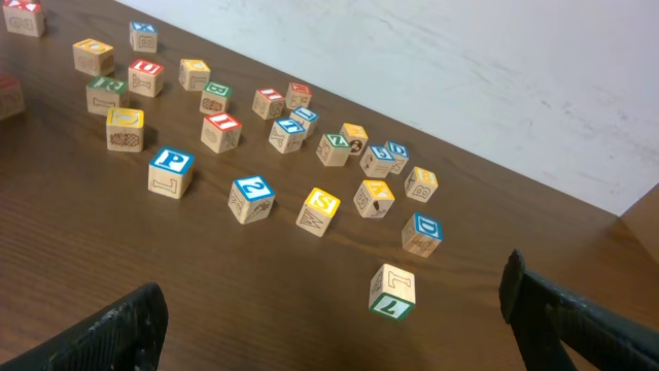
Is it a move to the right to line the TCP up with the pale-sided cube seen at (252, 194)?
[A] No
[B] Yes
[A] No
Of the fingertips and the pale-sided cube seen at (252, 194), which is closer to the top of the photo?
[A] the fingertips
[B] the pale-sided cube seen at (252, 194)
[B] the pale-sided cube seen at (252, 194)
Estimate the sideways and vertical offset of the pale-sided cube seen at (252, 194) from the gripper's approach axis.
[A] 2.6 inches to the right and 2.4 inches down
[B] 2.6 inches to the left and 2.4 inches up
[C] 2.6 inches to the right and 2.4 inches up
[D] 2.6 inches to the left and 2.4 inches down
[D] 2.6 inches to the left and 2.4 inches down
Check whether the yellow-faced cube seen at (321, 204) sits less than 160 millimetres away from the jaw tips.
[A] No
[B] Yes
[A] No
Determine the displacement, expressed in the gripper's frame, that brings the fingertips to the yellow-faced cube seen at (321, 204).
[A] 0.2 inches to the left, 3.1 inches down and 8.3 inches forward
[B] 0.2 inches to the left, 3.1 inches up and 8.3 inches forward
[A] 0.2 inches to the left, 3.1 inches down and 8.3 inches forward
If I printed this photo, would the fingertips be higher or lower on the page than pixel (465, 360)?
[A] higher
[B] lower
[A] higher
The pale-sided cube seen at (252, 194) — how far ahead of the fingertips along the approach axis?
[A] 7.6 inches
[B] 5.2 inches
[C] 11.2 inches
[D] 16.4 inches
[A] 7.6 inches
